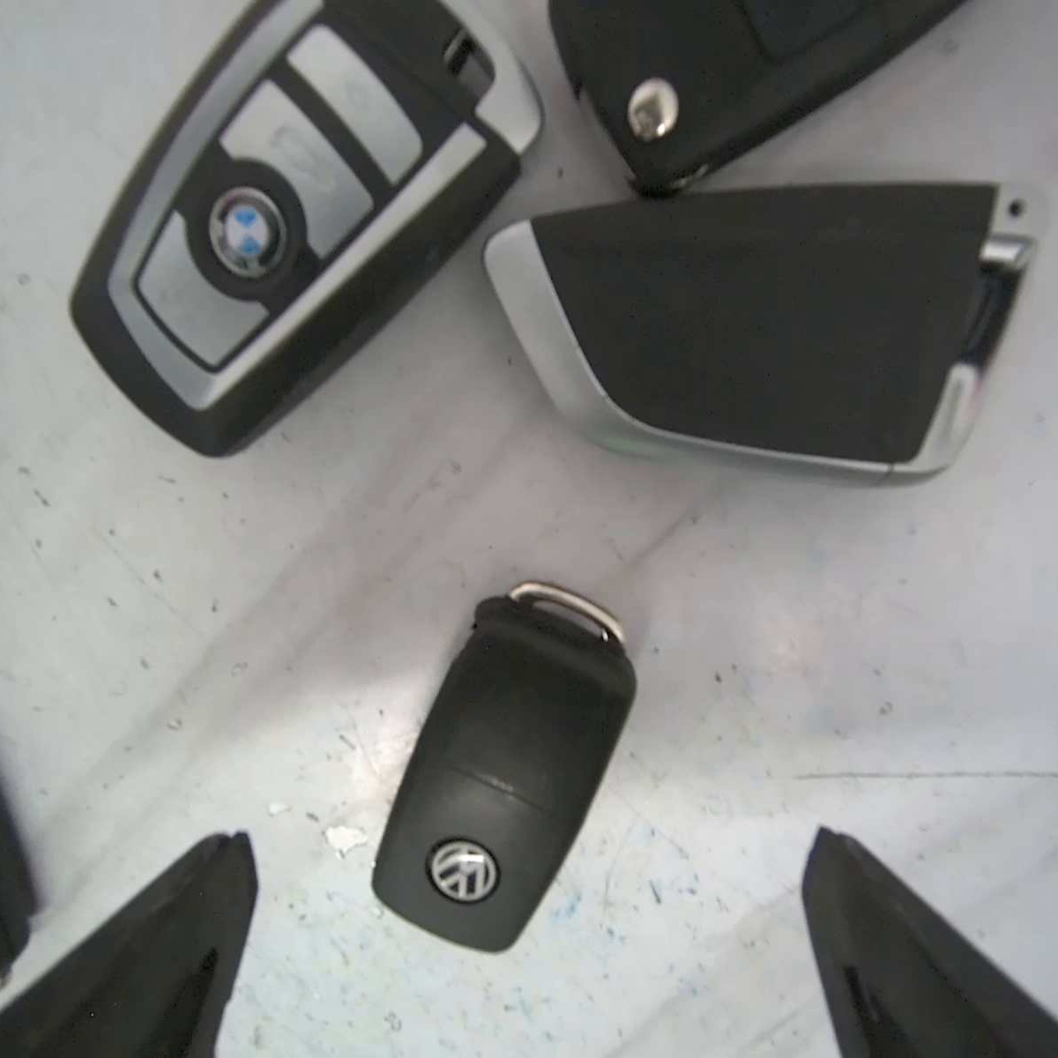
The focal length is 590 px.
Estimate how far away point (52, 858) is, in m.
0.14
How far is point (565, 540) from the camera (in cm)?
11.1
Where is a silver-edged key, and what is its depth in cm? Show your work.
Pixel: (760, 331)
Opposite edges: (512, 329), (1003, 329)
Apparent size = 1003 - 512 = 491 px
Physical size: about 7.1 cm
Distance from the camera = focal length * physical size / apparent size = 590 * 7.1 / 491 = 8.5 cm
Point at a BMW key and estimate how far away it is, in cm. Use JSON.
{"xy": [301, 229], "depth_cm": 8.6}
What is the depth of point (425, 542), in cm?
11.3
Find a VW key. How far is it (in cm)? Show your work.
Pixel: (511, 778)
Opposite edges: (434, 935), (580, 596)
Apparent size = sqrt((580 - 434)^2 + (935 - 596)^2) = 369 px
Physical size: about 6.6 cm
Distance from the camera = focal length * physical size / apparent size = 590 * 6.6 / 369 = 10.6 cm
